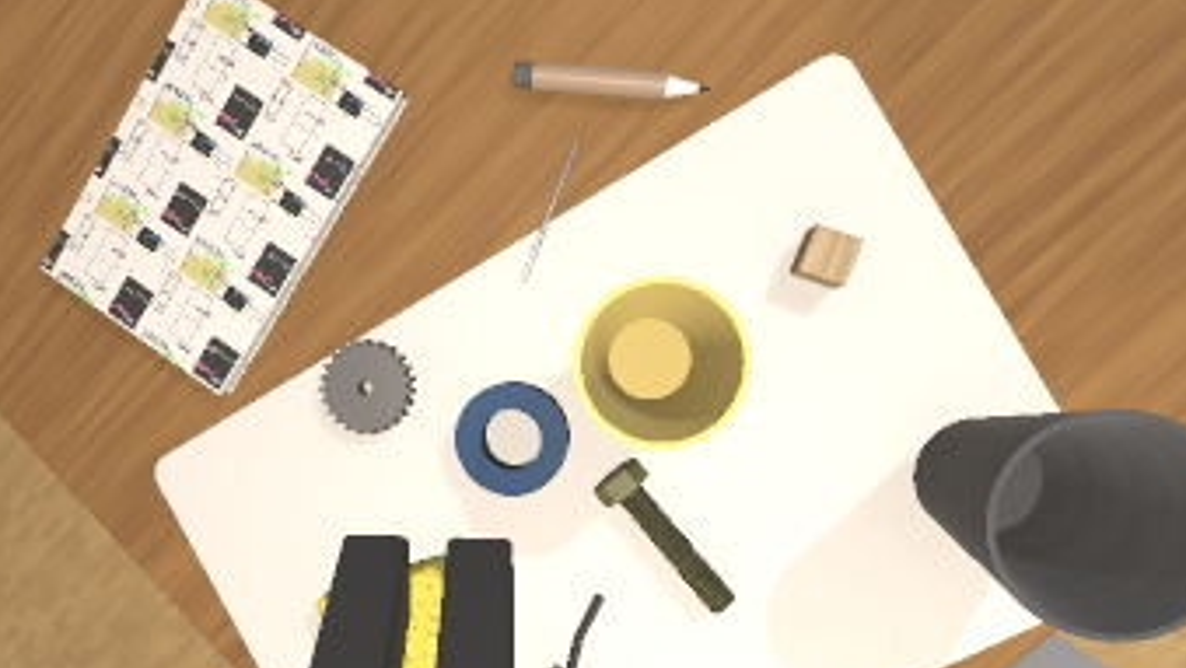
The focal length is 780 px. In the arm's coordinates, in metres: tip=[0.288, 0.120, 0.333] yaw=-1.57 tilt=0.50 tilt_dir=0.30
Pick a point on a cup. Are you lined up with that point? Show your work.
Cup: pixel (662, 361)
Spot straight below the gripper: (552, 422)
Offset right in the picture ≈ 0.056 m
Offset up in the picture ≈ 0.033 m
Picture right, in the arm's axes = (cos(yaw), sin(yaw)) = (cos(-1.57), sin(-1.57)) = (0.001, -1.000)
Picture up, in the arm's axes = (-sin(yaw), cos(yaw)) = (1.000, 0.001)
Move = offset right × picture right + offset up × picture up = 0.056 × (0.001, -1.000) + 0.033 × (1.000, 0.001) = (0.033, -0.056) m
Goal = tip + move = (0.288, 0.120) + (0.033, -0.056) = (0.321, 0.064) m
Length of the move = √(0.033² + (-0.056)²) = 0.065 m
Lined up (within 0.02 m)? 0.065 ≥ 0.02, so no
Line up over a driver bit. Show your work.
Driver bit: pixel (551, 211)
Spot straight below the gripper: (552, 422)
Offset right in the picture ≈ -0.006 m
Offset up in the picture ≈ 0.111 m
Picture right, in the arm's axes = (cos(yaw), sin(yaw)) = (cos(-1.57), sin(-1.57)) = (0.001, -1.000)
Picture up, in the arm's axes = (-sin(yaw), cos(yaw)) = (1.000, 0.001)
Move = offset right × picture right + offset up × picture up = -0.006 × (0.001, -1.000) + 0.111 × (1.000, 0.001) = (0.111, 0.006) m
Goal = tip + move = (0.288, 0.120) + (0.111, 0.006) = (0.399, 0.126) m
Length of the move = √(0.111² + 0.006²) = 0.111 m
Lined up to begin with (within 0.02 m)? 0.111 ≥ 0.02, so no
